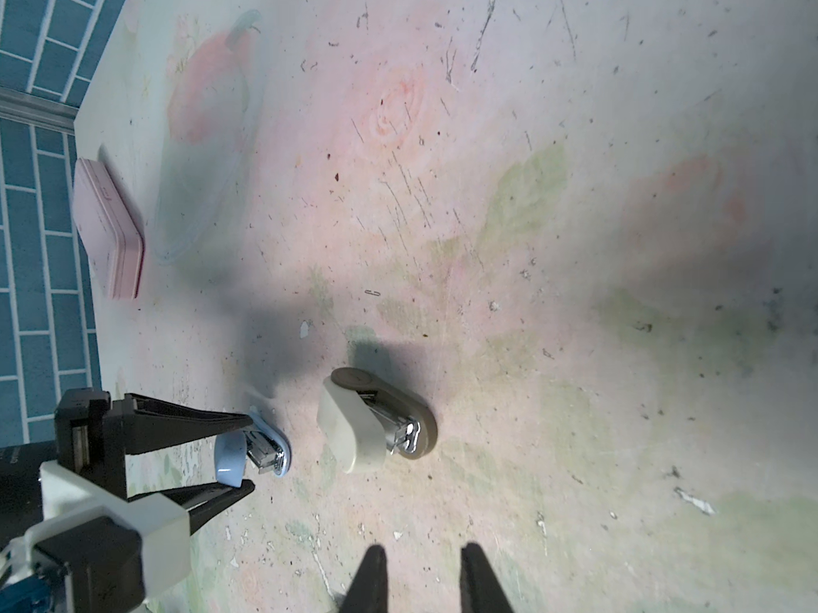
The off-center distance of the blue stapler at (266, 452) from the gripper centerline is 11cm left.
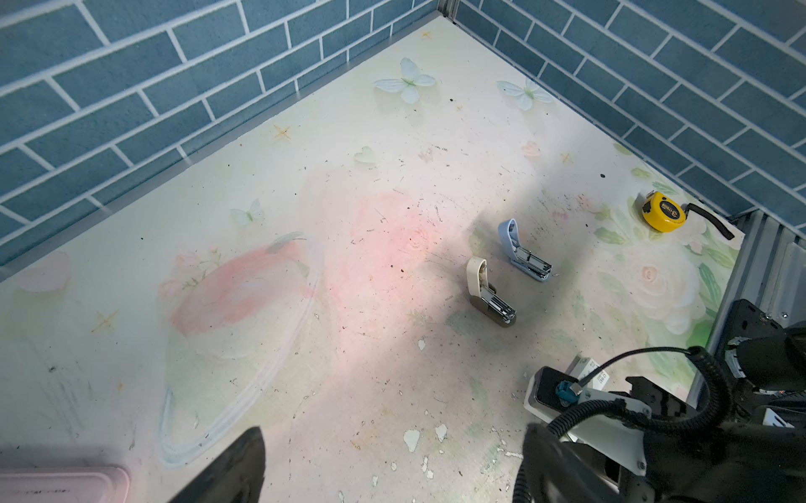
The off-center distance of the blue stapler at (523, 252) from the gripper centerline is 19cm right.
